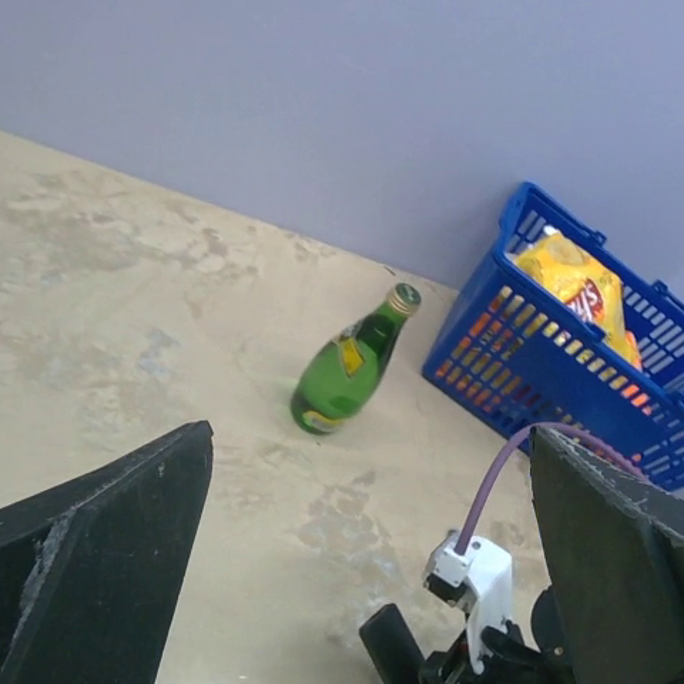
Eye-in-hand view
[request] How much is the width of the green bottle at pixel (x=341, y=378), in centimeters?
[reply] roughly 5.6 cm
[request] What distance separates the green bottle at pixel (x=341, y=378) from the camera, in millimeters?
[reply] roughly 506 mm
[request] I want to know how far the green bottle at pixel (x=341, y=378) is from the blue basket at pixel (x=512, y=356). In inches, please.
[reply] roughly 9.2 in
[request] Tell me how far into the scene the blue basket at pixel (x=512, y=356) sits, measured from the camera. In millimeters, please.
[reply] roughly 648 mm
